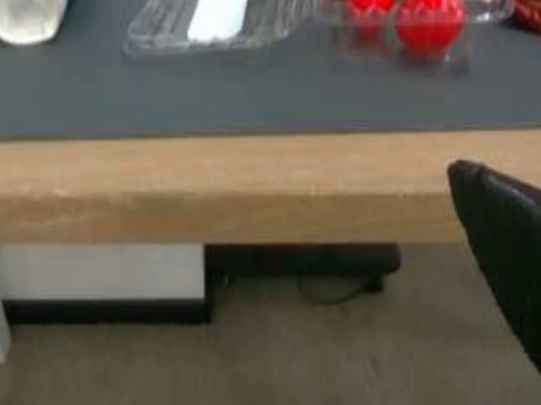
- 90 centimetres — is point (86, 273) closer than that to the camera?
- no
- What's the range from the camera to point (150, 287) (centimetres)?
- around 112 centimetres
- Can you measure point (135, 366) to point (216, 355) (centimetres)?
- around 16 centimetres
